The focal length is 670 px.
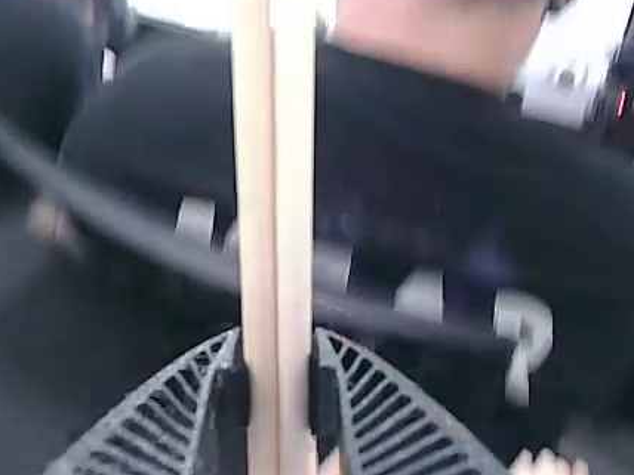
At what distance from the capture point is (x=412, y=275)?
1.542ft

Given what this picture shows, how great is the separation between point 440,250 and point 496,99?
0.109 m

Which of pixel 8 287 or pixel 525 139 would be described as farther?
pixel 8 287

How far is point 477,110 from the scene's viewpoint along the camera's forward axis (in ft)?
1.490

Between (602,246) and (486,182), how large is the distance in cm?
9.3

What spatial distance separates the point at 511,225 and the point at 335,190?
122mm

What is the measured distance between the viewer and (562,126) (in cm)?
46.7

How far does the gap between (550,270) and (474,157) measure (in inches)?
3.76

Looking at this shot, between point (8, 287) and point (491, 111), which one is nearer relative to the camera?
point (491, 111)

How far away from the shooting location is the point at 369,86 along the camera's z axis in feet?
1.471

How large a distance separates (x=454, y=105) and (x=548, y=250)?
11.9 cm

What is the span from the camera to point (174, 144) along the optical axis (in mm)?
513

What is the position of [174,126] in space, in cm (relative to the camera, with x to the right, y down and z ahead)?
(-10.9, -8.5, 51.2)

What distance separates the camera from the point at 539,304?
0.475m

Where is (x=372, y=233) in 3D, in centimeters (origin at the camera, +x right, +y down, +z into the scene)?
(3.8, -0.3, 46.3)

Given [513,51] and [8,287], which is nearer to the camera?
[513,51]

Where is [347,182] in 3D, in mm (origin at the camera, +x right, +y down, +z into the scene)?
(21, -37, 457)

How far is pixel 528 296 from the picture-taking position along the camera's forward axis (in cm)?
47.2

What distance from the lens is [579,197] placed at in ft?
1.506

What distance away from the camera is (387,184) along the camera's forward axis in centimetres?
45.5

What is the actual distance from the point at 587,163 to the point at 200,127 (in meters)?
0.279
